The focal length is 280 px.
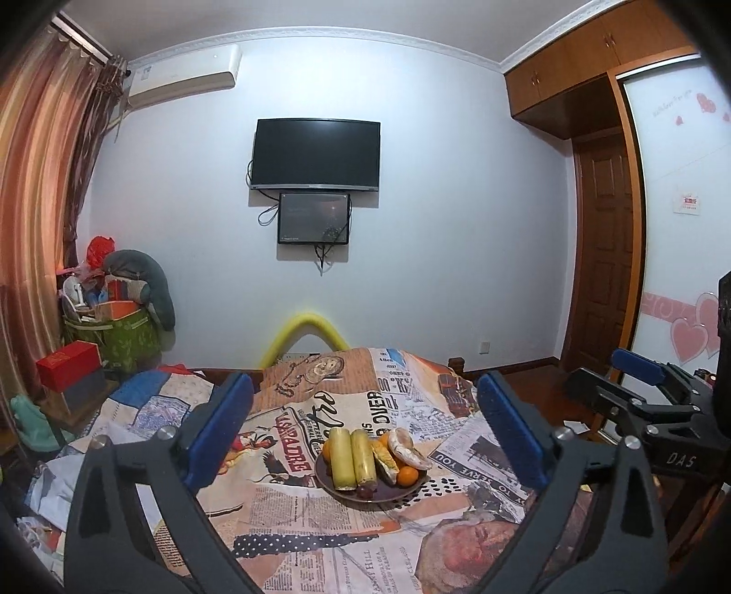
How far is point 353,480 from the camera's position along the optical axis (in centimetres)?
37.1

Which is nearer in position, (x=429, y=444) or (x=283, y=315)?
(x=429, y=444)

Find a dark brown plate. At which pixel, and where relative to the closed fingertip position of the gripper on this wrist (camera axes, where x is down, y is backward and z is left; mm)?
[389,492], offset (280, -236, -37)

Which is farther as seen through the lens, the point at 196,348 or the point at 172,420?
the point at 196,348

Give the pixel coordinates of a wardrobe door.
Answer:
(608, 256)

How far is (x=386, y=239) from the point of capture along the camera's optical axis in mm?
1663

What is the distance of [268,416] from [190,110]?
6.123 ft

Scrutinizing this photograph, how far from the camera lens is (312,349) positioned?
1683 millimetres

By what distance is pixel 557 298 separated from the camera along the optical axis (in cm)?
202.9

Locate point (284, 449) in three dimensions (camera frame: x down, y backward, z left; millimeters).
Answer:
(291, -455, 155)

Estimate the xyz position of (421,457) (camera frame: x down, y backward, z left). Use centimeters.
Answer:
(27.3, -41.0, -9.3)

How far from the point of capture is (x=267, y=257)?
155.1 cm

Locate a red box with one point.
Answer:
(69, 366)

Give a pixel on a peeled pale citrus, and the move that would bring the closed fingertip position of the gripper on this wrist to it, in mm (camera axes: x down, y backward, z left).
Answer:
(410, 450), offset (224, -282, -73)

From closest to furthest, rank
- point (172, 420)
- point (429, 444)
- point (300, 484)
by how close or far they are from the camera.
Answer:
point (300, 484), point (429, 444), point (172, 420)

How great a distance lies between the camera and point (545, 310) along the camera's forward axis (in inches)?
79.62

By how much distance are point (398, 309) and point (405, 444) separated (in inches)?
53.09

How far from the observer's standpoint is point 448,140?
1.614m

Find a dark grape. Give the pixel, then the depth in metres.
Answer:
[366,491], 0.352 metres

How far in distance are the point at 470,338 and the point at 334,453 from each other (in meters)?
1.709

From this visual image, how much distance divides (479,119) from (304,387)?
2011 millimetres

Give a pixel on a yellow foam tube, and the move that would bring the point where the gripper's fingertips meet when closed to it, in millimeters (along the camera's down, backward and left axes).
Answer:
(306, 322), offset (129, -1499, 353)

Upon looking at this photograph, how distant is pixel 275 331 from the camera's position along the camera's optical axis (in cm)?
163.0
